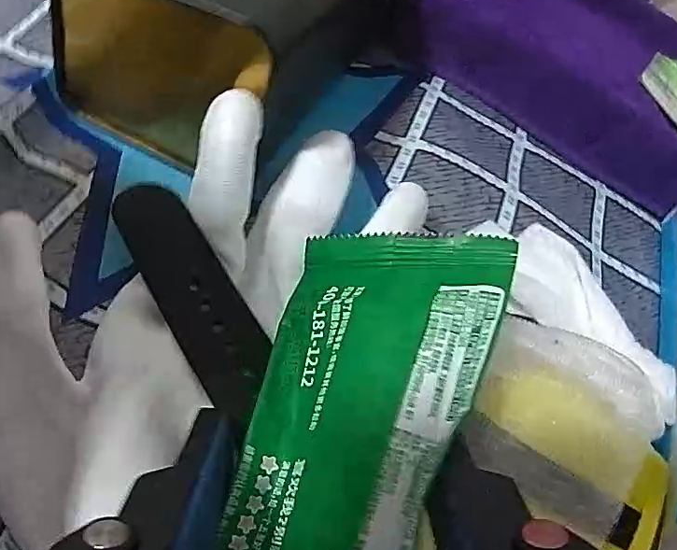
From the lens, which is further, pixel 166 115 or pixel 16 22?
pixel 16 22

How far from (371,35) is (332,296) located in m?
0.14

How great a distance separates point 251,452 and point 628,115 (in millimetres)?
201

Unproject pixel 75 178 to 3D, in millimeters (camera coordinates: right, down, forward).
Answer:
(-82, -30, 165)

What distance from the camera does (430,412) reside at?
10.7cm

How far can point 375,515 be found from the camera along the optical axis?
0.10 meters

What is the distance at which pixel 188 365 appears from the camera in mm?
129

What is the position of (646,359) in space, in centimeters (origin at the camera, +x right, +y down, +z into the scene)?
(9.6, 2.6, 16.0)

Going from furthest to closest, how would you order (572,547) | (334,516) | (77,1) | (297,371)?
(77,1) > (297,371) > (334,516) > (572,547)

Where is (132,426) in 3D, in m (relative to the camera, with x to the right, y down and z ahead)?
(-0.044, 0.032, 0.115)

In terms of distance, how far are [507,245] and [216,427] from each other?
72 millimetres

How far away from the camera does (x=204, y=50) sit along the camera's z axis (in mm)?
143

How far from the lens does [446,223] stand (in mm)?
192

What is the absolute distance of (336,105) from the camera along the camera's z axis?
0.22 metres

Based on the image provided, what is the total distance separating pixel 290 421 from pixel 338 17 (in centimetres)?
12.4

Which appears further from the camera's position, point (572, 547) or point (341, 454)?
point (341, 454)

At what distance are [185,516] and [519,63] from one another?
8.52 inches

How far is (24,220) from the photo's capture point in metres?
0.13

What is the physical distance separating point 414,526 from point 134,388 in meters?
0.07

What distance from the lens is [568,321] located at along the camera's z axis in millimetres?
170

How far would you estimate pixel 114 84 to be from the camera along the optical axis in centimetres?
16.5

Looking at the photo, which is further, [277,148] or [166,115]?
[277,148]

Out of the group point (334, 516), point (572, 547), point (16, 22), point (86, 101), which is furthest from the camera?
point (16, 22)
